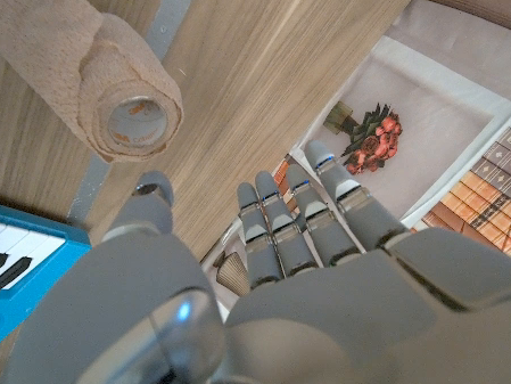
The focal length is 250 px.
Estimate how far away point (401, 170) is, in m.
0.35
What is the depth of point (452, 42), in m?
0.31
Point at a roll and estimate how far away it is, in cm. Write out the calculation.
Position in the image: (73, 49)
Edge pixels: (45, 99), (127, 24)
Span in pixels = √((127 − 45)² + (99 − 24)²) = 111 px
Real span ≈ 5.8 cm
Distance from the camera = focal length × real span ÷ span in pixels = 250 × 5.8 ÷ 111 = 13.1 cm
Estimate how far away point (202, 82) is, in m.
0.24
